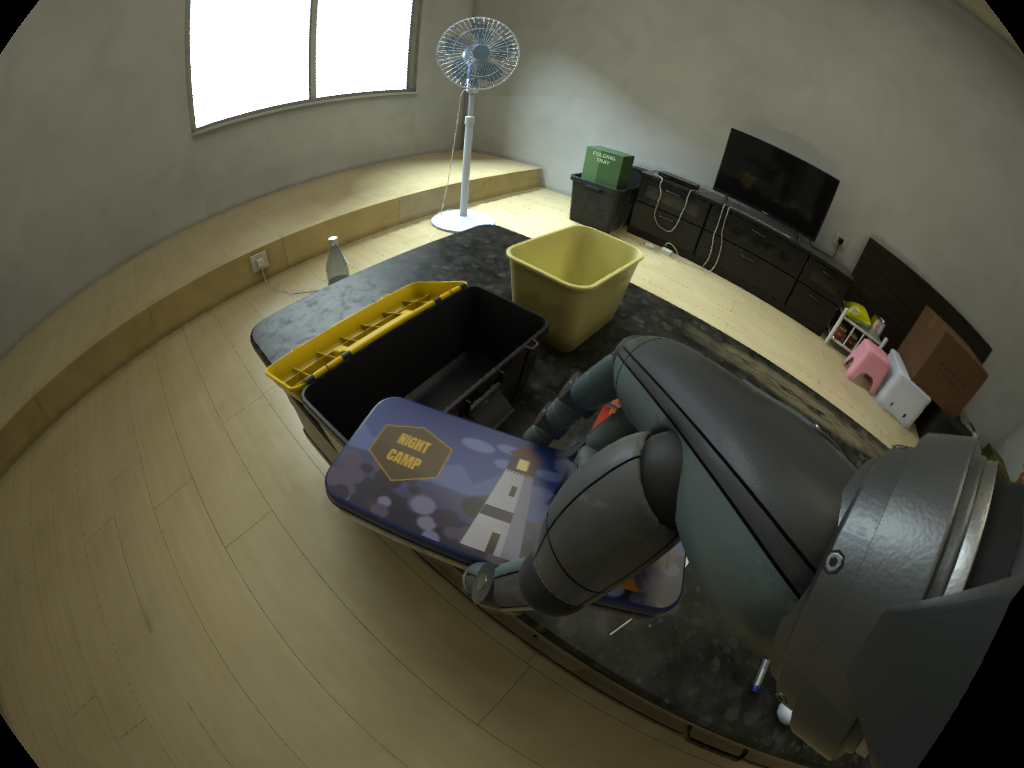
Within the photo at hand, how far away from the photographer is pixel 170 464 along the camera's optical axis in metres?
0.738

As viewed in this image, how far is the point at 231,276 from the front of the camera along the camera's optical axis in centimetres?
127.2

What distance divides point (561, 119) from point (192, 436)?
3007mm

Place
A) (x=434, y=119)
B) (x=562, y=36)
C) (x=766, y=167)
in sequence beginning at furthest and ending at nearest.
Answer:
(x=434, y=119), (x=562, y=36), (x=766, y=167)

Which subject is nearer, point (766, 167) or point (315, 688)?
point (315, 688)

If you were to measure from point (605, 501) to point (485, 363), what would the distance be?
46.8 centimetres

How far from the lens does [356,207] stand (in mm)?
1683

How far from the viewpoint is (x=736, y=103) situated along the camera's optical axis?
1.518 m

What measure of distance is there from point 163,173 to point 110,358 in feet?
4.045

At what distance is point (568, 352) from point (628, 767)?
846mm

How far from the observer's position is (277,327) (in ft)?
1.832

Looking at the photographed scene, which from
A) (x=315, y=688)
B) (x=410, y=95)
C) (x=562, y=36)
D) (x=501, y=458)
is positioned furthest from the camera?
(x=410, y=95)

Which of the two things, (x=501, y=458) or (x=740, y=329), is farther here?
(x=740, y=329)

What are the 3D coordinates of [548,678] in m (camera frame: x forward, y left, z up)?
(0.566, -0.073, -0.587)

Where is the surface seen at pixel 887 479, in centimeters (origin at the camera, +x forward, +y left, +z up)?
(3.6, -6.1, -1.6)

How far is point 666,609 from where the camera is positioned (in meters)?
0.151

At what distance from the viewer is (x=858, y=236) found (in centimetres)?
143.7

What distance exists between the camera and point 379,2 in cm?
153.0

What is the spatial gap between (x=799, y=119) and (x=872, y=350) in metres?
1.435

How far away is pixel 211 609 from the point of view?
20.52 inches

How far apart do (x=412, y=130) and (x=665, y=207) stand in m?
2.152

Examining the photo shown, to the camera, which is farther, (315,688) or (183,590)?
(183,590)

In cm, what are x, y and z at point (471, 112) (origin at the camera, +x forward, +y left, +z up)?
(154.8, 21.2, 141.9)
